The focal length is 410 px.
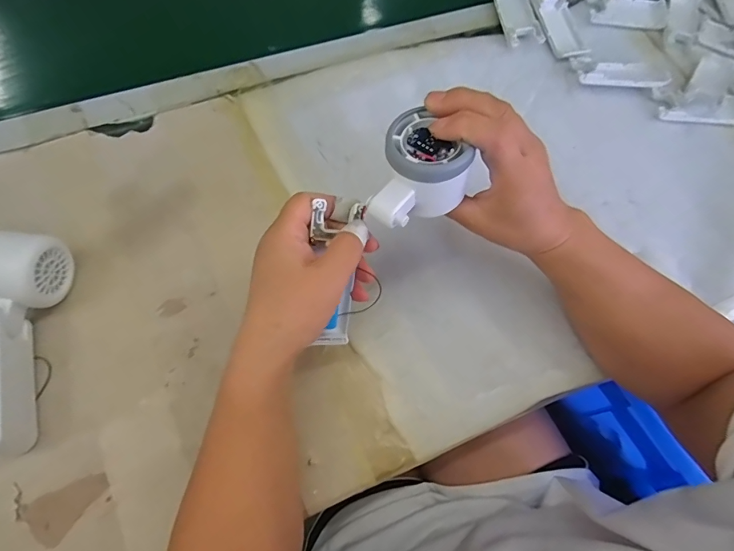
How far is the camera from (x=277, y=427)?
0.251m

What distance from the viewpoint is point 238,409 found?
23.9 centimetres

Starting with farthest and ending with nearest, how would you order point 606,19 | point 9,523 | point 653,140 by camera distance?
point 606,19
point 653,140
point 9,523

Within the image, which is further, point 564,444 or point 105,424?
point 564,444

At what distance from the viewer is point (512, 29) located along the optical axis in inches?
19.51

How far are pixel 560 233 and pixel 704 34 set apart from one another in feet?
1.448

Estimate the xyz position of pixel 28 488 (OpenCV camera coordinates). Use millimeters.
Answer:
(-243, 153, 283)

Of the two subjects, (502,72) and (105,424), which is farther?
(502,72)

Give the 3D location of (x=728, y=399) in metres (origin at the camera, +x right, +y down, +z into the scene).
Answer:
(0.274, 0.095, 0.320)

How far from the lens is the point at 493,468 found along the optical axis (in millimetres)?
437

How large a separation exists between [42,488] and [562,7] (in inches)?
28.09

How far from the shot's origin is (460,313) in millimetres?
365

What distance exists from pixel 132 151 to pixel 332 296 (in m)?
0.290

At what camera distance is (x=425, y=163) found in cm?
26.0

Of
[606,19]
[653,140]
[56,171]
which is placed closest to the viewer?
[56,171]

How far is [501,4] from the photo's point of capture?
0.515m

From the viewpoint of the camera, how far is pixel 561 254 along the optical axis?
318 millimetres

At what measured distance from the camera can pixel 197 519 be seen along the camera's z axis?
0.229 metres

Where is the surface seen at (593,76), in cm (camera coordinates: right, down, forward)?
(25.2, -22.1, 47.5)

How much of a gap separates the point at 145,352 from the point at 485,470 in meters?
0.356

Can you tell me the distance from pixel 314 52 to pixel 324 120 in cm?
10.7

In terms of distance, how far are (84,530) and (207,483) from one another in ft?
0.417

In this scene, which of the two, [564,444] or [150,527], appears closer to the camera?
[150,527]
